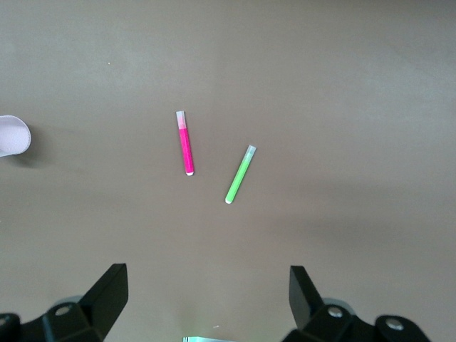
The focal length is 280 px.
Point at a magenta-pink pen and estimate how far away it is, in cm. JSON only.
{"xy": [181, 114], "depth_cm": 55.6}
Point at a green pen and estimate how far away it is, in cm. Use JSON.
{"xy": [246, 162], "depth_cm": 56.8}
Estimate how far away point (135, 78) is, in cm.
55.0
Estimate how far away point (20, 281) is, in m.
0.656
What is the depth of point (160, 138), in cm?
57.4
